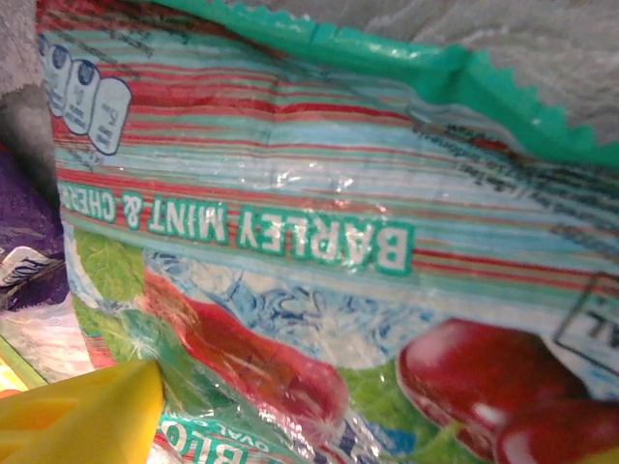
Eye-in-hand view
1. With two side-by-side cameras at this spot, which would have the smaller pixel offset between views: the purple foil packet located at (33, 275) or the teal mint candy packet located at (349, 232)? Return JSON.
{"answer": "the purple foil packet"}
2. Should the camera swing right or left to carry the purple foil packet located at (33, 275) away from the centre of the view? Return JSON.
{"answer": "right"}
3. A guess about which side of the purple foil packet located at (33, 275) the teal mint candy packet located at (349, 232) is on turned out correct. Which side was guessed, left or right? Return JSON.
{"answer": "right"}
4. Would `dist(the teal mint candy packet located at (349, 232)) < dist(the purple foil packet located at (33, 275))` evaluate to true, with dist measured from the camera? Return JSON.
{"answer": "yes"}
